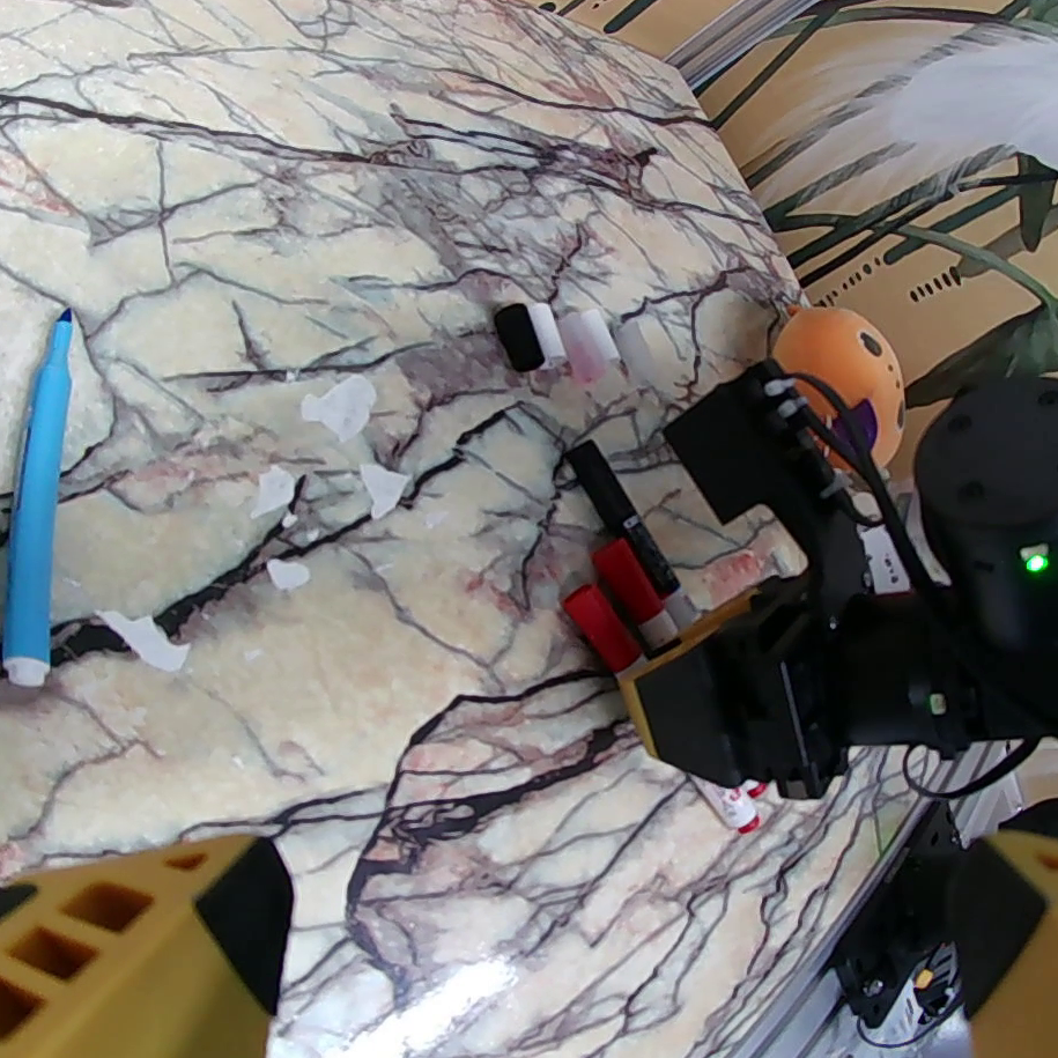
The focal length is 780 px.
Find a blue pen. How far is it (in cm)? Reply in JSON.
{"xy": [30, 542], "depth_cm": 16.7}
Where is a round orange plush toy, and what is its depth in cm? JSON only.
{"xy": [833, 346], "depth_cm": 48.1}
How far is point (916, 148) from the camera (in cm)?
64.8
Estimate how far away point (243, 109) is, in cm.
29.1
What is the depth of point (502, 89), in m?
0.454
